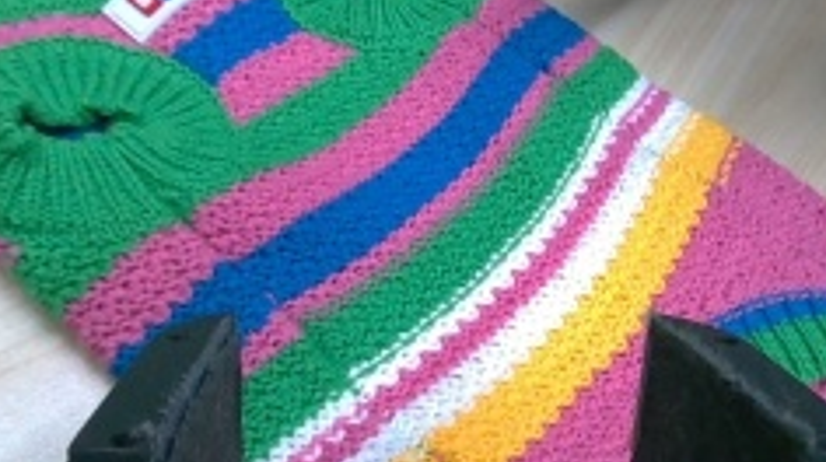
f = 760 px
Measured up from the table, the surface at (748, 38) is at 0.0 cm.
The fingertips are 4.2 cm off the table.
